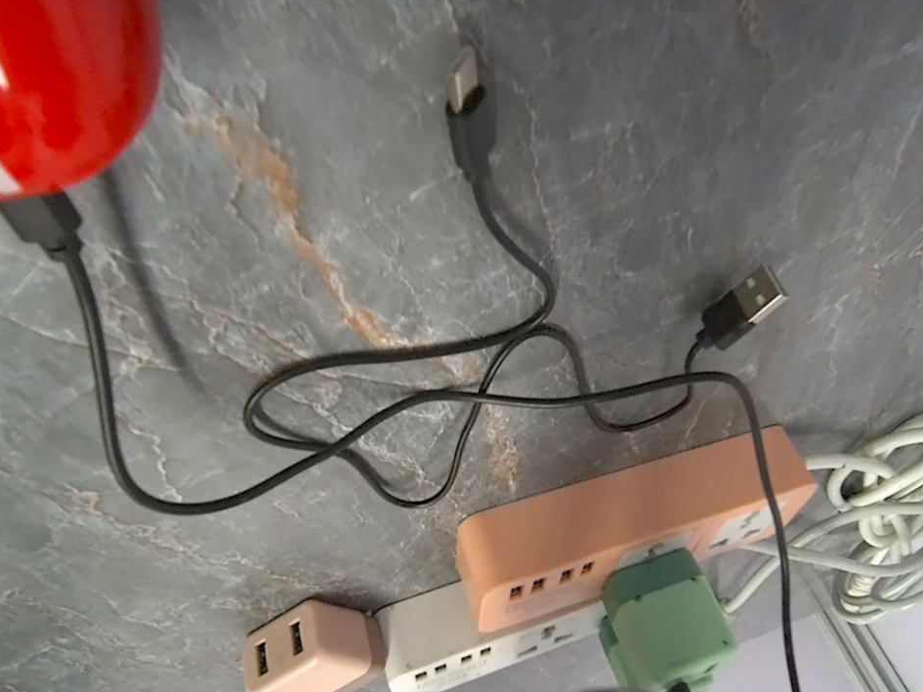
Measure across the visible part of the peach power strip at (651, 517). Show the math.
Actual span ~ 13.4 cm
Endpoints: (462, 581), (759, 481)
Span in the image = sqrt((759 - 462)**2 + (581 - 481)**2) = 313 px
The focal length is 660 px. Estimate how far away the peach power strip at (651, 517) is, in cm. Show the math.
Depth = focal length * actual span / span in the image = 660 * 13.4 / 313 = 28.3 cm
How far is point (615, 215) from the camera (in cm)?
17.0
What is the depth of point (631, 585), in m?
0.28
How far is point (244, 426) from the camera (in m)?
0.17
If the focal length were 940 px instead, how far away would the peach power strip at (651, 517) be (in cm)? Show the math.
Depth = focal length * actual span / span in the image = 940 * 13.4 / 313 = 40.2 cm
